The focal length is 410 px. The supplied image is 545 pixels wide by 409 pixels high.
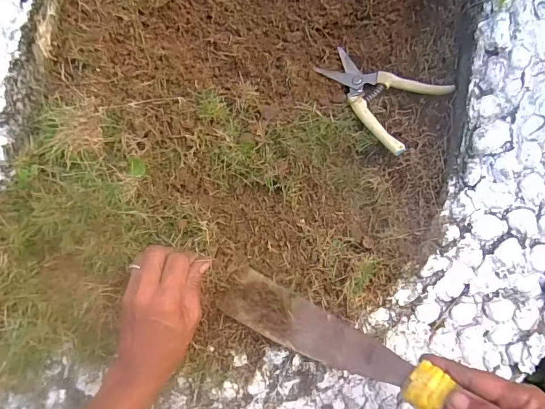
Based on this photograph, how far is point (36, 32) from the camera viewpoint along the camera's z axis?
1.604ft

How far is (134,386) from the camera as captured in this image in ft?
1.196

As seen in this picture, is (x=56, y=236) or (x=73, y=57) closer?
(x=56, y=236)

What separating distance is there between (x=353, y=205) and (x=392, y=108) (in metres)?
0.136

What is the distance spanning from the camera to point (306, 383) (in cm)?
41.9

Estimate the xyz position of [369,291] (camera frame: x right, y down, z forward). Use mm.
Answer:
(102, 92, 428)

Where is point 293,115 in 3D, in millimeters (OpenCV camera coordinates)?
(27, -112, 520)

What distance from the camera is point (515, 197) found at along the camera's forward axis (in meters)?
0.419

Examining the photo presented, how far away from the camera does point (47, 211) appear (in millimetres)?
422

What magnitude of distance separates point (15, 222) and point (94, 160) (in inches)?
3.85

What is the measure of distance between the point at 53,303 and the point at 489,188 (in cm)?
45.7

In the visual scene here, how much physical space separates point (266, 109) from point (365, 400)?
0.354 metres

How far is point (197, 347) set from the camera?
427 millimetres

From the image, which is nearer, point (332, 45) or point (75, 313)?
point (75, 313)

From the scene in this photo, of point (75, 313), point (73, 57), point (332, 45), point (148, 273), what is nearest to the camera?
point (148, 273)

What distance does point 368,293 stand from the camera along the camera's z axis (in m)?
0.428

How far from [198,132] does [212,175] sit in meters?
0.057

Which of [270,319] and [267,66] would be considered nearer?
[270,319]

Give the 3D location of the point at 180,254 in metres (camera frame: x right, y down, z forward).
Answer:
(-0.086, 0.047, 0.398)

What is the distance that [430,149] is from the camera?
0.470 m

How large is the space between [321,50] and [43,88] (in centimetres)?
34.9

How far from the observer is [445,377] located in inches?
12.28

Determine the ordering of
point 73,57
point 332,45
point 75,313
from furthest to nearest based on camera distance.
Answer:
point 332,45, point 73,57, point 75,313
